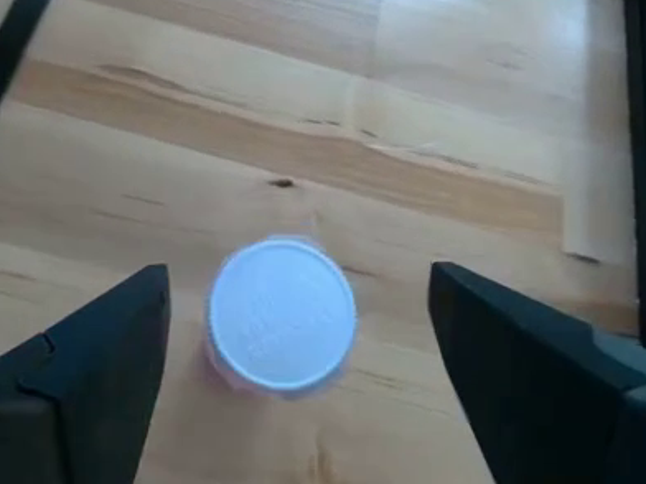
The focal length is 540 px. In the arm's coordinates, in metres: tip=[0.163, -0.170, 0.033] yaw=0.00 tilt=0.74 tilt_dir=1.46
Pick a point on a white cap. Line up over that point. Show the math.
White cap: at (280, 318)
Going straight down, the gripper lands at: (306, 284)
Error right in the picture: about -0.008 m
Error up in the picture: about -0.009 m
Picture right, in the arm's axes = (cos(yaw), sin(yaw)) = (cos(0.00), sin(0.00)) = (1.000, 0.000)
Picture up, in the arm's axes = (-sin(yaw), cos(yaw)) = (0.000, 1.000)
Move = error right * picture right + error up * picture up = -0.008 * (1.000, 0.000) + (-0.009) * (0.000, 1.000) = (-0.008, -0.009) m
Goal = tip + move = (0.163, -0.170) + (-0.008, -0.009) = (0.155, -0.179) m
Length of the move = sqrt((-0.008)^2 + (-0.009)^2) = 0.012 m
Lined up already (within 0.02 m)? 0.012 < 0.02, so yes
